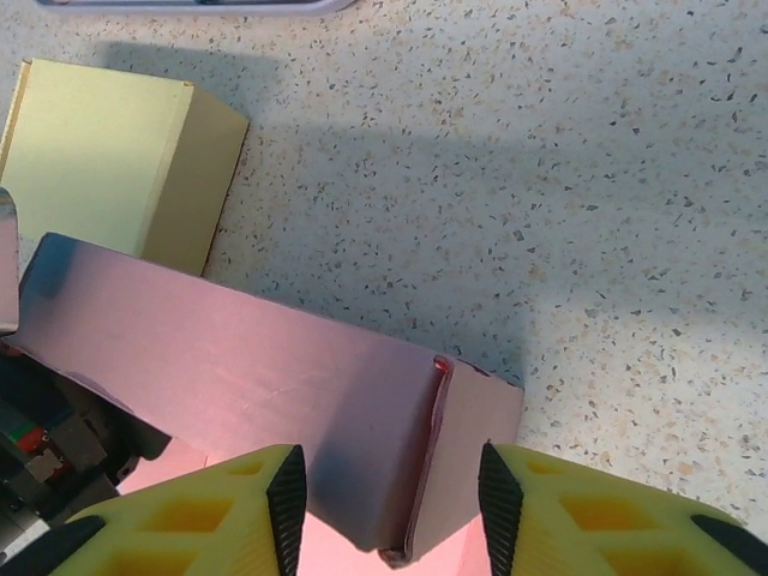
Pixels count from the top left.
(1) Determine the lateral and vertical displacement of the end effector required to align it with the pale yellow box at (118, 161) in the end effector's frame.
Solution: 0.137 m left, 0.028 m up.
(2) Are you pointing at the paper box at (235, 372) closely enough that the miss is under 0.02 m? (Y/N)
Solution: N.
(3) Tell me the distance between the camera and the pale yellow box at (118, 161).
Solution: Approx. 0.235 m.
